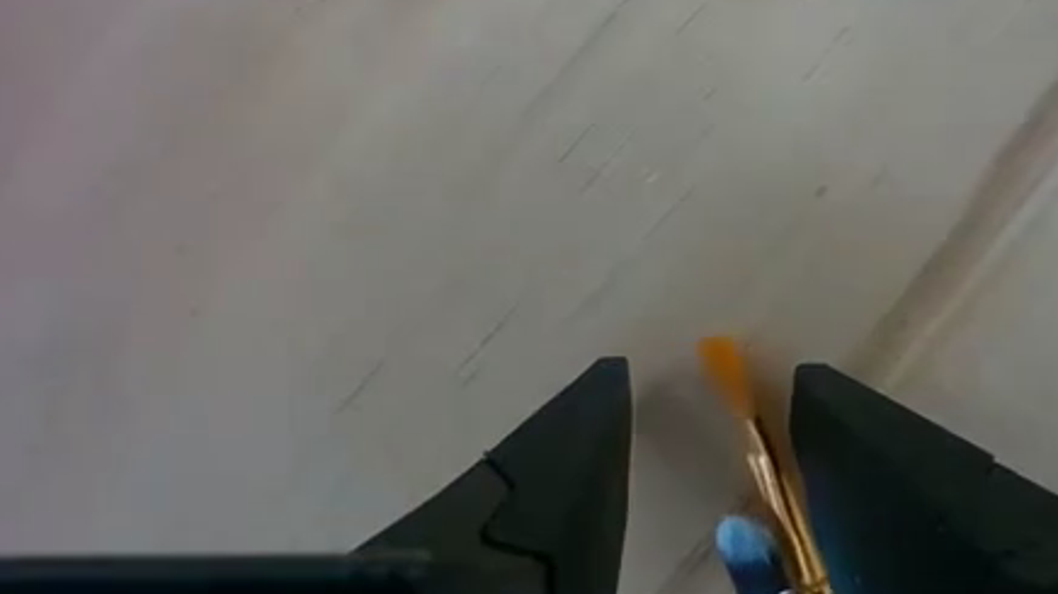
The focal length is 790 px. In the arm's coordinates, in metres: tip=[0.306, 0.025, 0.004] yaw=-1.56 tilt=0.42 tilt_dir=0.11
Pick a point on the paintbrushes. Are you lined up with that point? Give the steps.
Paintbrushes: at (751, 551)
Where the gripper would land: (715, 393)
Error right in the image ≈ 0.005 m
Error up in the image ≈ -0.021 m
Image right, in the arm's axes = (cos(yaw), sin(yaw)) = (cos(-1.56), sin(-1.56)) = (0.011, -1.000)
Image up, in the arm's axes = (-sin(yaw), cos(yaw)) = (1.000, 0.011)
Move = error right × image right + error up × image up = 0.005 × (0.011, -1.000) + (-0.021) × (1.000, 0.011) = (-0.021, -0.005) m
New position = tip + move = (0.306, 0.025) + (-0.021, -0.005) = (0.285, 0.020) m
Length of the move = √((-0.021)² + (-0.005)²) = 0.022 m
Lined up (within 0.02 m)? 0.022 ≥ 0.02, so no
